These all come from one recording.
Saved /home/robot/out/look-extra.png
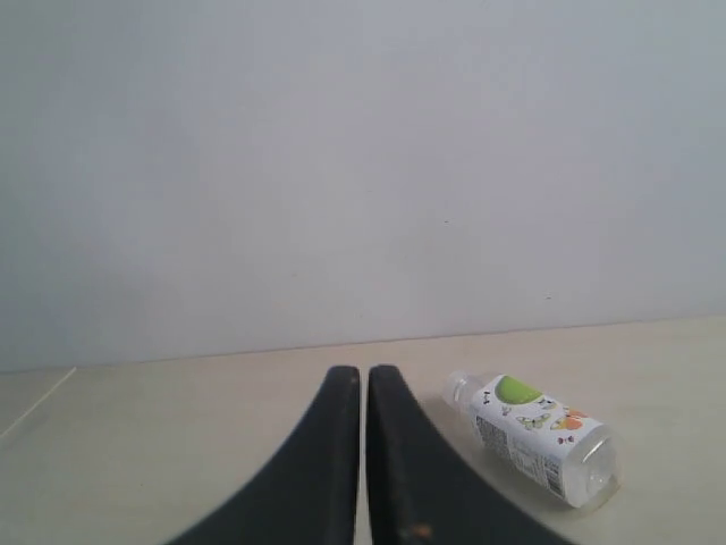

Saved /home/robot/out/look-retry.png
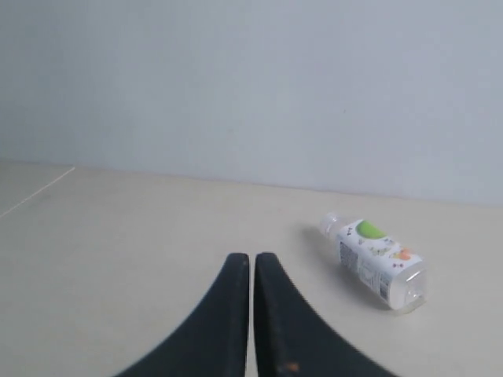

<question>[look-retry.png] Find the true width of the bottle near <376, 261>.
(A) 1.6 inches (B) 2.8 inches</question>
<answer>(B)</answer>
